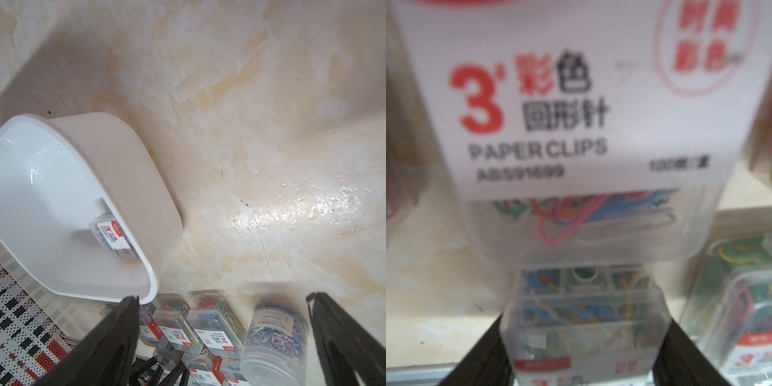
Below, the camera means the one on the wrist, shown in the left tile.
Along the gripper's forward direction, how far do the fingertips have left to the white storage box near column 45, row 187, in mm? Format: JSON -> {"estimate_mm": 197}
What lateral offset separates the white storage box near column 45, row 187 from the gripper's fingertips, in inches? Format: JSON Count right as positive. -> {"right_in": -9.4}
